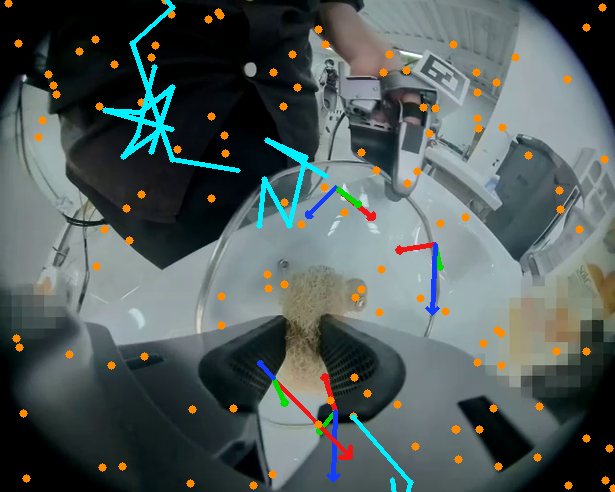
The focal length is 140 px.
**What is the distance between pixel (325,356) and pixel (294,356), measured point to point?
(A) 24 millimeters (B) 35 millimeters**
A

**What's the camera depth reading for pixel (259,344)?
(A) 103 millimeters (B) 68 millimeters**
B

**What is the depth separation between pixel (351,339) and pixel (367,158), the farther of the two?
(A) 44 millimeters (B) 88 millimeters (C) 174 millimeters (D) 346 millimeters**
B

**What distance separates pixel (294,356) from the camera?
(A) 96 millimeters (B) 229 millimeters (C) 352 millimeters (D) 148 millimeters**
A

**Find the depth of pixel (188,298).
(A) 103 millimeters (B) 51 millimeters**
A

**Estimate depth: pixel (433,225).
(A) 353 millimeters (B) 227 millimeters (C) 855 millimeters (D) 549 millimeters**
B

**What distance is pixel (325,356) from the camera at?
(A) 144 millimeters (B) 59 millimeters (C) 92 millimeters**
C

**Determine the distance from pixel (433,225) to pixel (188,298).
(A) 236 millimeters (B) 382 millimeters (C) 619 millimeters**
B

